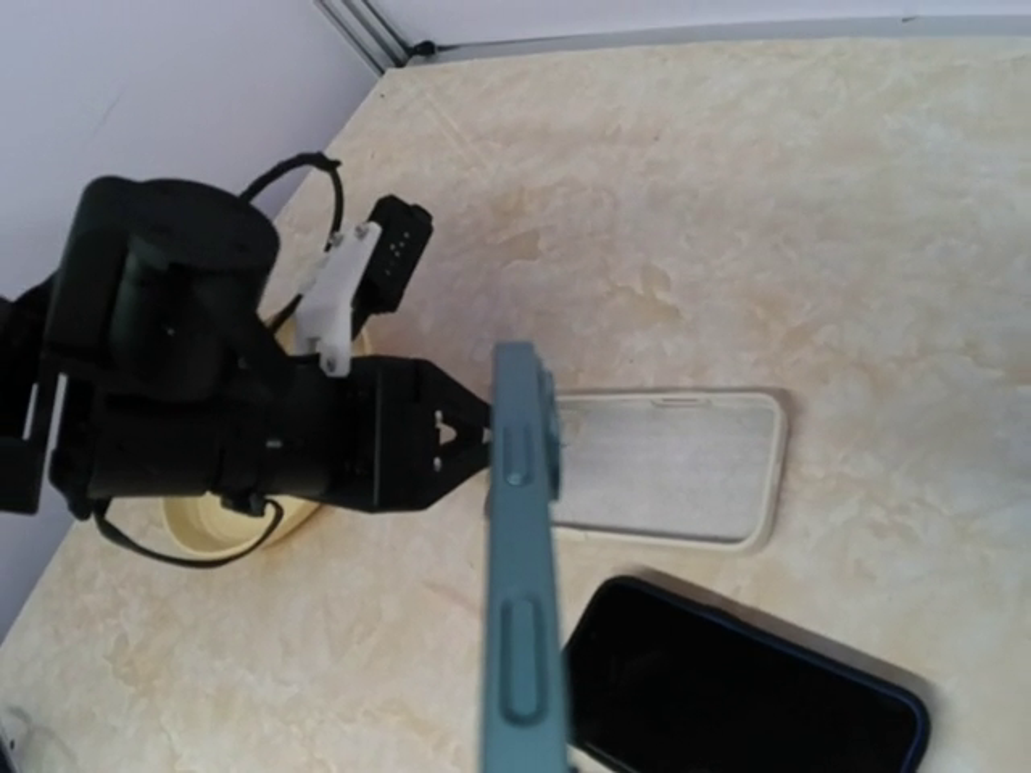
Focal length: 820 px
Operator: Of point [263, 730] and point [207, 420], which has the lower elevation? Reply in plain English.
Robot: Of point [263, 730] and point [207, 420], point [263, 730] is lower.
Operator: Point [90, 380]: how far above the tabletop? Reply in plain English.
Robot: Relative to the tabletop, the height of point [90, 380] is 216 millimetres.
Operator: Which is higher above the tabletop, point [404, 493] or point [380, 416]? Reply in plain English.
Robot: Of point [404, 493] and point [380, 416], point [380, 416] is higher.
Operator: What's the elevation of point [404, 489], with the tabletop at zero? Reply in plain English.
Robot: Measured up from the tabletop, point [404, 489] is at 89 millimetres.
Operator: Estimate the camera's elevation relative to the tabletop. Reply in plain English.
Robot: The camera is 320 millimetres above the tabletop.
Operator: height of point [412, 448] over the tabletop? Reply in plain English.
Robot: Point [412, 448] is 91 millimetres above the tabletop.
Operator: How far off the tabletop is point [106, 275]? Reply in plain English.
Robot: Measured up from the tabletop, point [106, 275] is at 238 millimetres.
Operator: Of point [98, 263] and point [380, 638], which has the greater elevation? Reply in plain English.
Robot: Of point [98, 263] and point [380, 638], point [98, 263] is higher.
